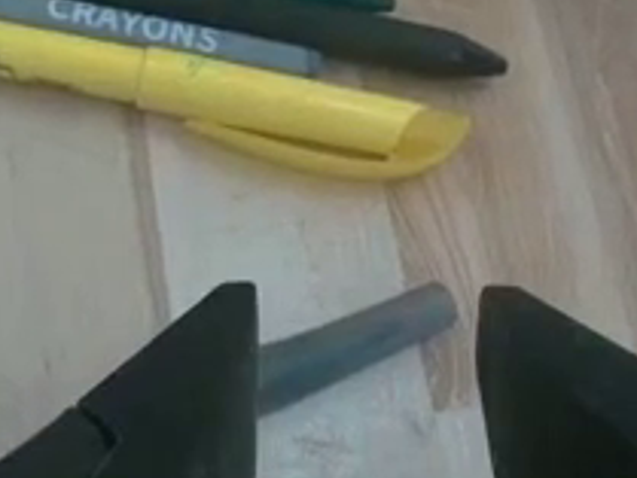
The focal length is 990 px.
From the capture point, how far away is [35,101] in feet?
0.578

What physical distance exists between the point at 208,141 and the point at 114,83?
20 millimetres

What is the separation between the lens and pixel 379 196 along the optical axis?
0.620ft

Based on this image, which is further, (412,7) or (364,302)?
(412,7)

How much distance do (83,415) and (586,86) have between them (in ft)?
0.531

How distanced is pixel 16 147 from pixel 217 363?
0.102 meters

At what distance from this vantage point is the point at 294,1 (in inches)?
7.45

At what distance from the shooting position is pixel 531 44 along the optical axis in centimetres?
21.1

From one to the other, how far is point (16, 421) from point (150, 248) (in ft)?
0.119

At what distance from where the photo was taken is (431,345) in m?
0.182

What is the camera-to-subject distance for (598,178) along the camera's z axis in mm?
204

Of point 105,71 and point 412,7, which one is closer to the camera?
point 105,71

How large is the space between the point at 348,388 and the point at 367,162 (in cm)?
4.1

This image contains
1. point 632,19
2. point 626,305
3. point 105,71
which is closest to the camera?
point 105,71

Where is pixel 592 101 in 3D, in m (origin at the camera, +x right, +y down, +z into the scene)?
(0.058, -0.029, 0.210)

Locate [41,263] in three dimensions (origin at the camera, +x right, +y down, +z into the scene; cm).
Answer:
(-4.7, 0.4, 16.7)

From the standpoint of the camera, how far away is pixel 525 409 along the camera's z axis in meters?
0.092

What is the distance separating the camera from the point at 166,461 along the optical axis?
68mm

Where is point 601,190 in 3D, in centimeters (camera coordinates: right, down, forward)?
(5.7, -1.0, 20.3)

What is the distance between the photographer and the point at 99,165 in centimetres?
17.6

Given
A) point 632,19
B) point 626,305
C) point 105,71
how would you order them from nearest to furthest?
point 105,71, point 626,305, point 632,19

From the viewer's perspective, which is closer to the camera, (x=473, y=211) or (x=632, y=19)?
(x=473, y=211)

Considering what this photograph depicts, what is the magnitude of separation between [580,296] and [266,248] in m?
0.062
